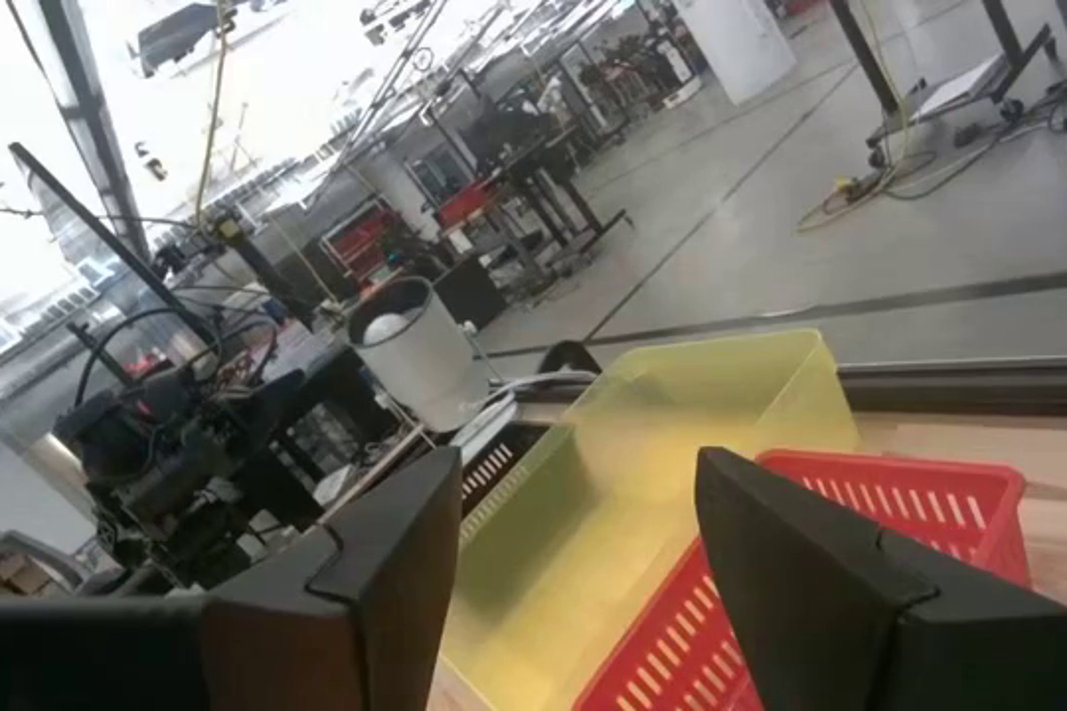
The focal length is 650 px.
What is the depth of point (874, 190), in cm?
286.7
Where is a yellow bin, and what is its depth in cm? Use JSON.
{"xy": [577, 536], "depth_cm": 46.0}
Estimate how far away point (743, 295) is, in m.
2.843
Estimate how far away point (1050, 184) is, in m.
2.050
